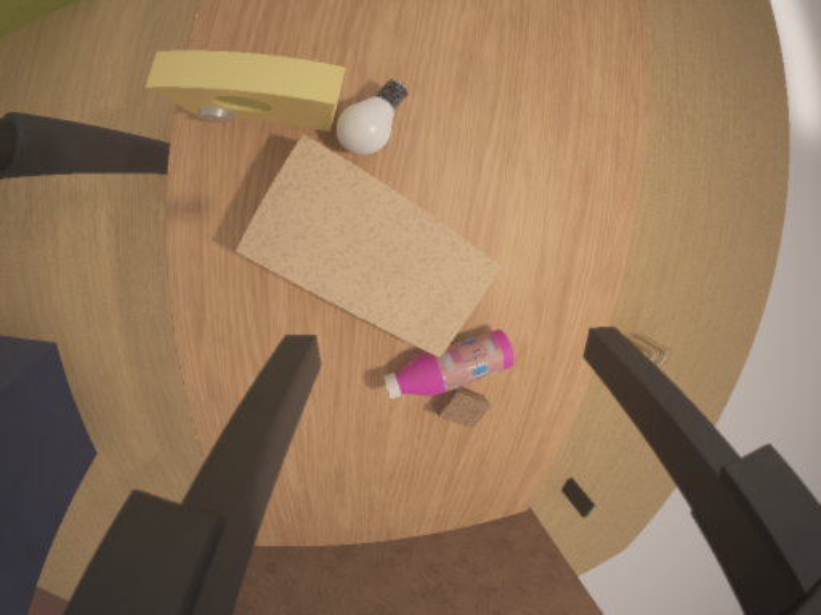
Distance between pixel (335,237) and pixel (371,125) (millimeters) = 108
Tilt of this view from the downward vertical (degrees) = 26
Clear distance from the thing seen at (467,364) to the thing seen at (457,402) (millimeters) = 14
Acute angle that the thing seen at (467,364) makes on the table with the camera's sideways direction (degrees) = 11
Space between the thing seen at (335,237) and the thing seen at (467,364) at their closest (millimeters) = 10
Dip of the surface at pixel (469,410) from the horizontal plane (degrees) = 0
